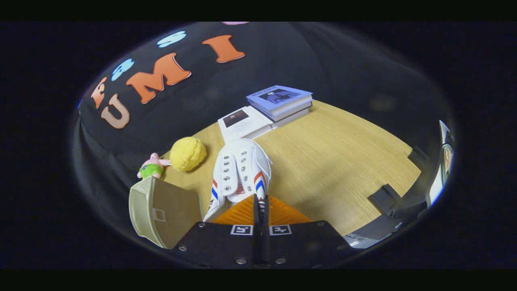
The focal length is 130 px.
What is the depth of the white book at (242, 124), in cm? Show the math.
Physical size ≈ 17.0 cm
Edge pixels: (221, 134), (261, 117)
Size in the image = √((261 - 221)² + (134 - 117)²) = 43 px
Distance = focal length × physical size / size in the image = 130 × 17.0 / 43 = 51.4 cm
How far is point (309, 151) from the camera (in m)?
0.332
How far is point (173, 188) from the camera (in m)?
0.270
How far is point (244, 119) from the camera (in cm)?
52.0
